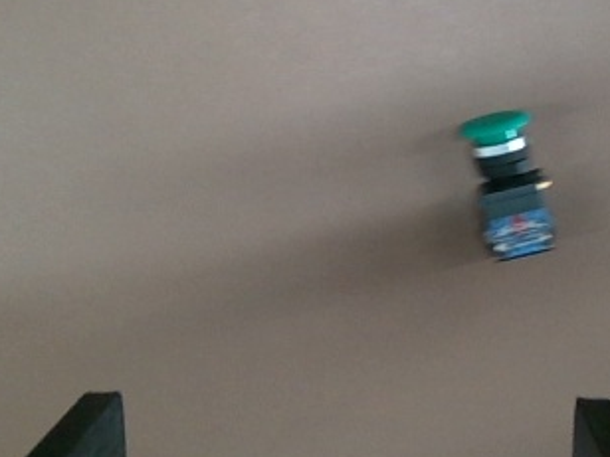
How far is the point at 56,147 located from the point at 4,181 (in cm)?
3.9

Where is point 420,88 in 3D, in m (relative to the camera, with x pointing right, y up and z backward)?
(0.066, 0.080, -0.431)

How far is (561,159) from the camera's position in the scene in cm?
42.7

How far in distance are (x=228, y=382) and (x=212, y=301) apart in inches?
2.07

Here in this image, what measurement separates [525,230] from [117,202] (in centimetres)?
24.2

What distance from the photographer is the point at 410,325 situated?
467 millimetres

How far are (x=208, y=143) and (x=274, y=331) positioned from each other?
0.396 feet

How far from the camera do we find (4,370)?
518 mm

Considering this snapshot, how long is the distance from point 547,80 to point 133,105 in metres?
0.242

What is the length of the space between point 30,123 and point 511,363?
0.322 m

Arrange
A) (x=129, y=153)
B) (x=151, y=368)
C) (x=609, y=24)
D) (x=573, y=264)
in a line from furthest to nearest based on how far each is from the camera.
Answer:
(x=151, y=368), (x=129, y=153), (x=573, y=264), (x=609, y=24)

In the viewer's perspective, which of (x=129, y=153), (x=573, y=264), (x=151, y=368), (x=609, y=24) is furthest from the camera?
(x=151, y=368)

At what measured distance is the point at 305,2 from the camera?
16.93 inches

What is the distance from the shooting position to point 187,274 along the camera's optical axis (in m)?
0.483

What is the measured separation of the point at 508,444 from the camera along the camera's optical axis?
475mm

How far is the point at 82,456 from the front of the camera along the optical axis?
0.463 ft

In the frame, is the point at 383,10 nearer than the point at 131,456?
Yes

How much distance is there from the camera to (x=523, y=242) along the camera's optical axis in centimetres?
41.5

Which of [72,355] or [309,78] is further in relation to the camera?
[72,355]

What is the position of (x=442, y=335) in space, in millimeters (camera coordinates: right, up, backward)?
(83, -64, -465)

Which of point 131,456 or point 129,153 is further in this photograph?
point 131,456

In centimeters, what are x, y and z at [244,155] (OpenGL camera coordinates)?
(-3.5, 4.4, -45.8)

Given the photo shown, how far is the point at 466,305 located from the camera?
18.03 inches
